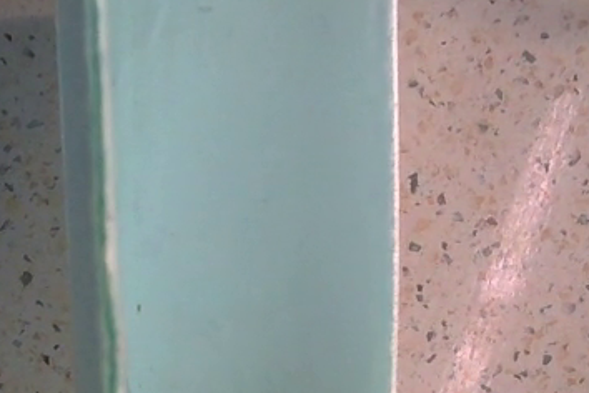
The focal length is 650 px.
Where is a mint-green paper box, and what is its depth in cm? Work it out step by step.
Location: (235, 212)
Endpoints: (72, 278), (393, 278)
Size in the image = 393 - 72 = 321 px
Real size ≈ 3.7 cm
Depth = focal length · real size / size in the image = 650 · 3.7 / 321 = 7.5 cm
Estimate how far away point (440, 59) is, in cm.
18.1
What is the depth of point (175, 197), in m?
0.070
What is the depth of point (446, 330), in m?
0.183
